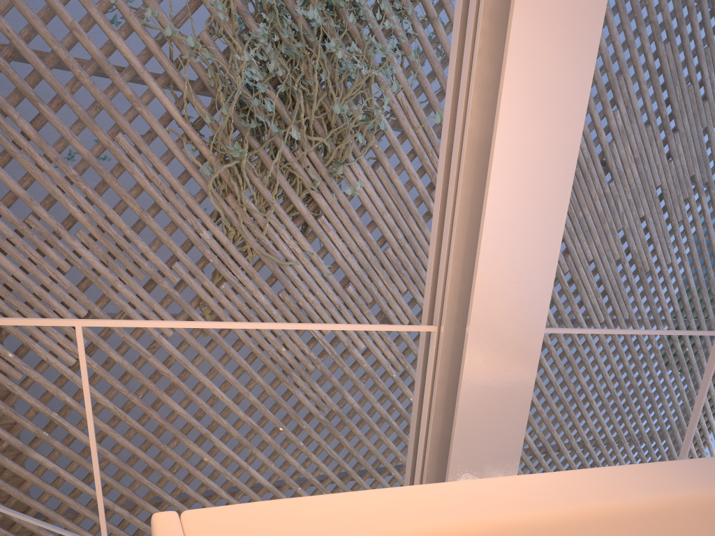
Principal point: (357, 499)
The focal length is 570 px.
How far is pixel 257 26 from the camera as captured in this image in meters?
1.94

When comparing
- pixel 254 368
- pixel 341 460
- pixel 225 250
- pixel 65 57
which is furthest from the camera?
pixel 254 368

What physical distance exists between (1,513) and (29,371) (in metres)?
0.55

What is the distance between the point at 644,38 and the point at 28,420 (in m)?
3.19

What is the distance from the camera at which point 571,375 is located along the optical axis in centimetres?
339

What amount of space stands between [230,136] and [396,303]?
947 mm

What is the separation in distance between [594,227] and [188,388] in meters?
2.23

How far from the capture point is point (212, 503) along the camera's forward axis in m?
2.60

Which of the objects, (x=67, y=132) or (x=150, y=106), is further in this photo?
(x=150, y=106)

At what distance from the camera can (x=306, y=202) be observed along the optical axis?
2.30 metres

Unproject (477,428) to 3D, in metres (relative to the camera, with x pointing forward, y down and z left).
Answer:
(0.99, -0.12, -0.21)

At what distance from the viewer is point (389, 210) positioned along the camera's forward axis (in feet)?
7.93

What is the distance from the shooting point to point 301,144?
2152mm

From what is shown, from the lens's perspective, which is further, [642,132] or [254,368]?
[254,368]

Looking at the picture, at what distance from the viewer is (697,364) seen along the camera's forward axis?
3957 millimetres

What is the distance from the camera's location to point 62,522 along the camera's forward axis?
88.9 inches

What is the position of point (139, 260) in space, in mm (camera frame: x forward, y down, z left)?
(2040, -846, 775)

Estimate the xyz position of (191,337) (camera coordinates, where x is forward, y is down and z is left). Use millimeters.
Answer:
(2226, -626, 643)

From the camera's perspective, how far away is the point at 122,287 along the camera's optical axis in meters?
2.05

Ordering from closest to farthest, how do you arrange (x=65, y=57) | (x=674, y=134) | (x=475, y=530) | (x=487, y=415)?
(x=475, y=530) < (x=487, y=415) < (x=65, y=57) < (x=674, y=134)

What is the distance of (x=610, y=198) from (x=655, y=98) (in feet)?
1.64

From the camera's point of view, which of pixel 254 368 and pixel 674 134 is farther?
pixel 254 368

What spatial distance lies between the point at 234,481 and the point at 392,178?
1431 mm
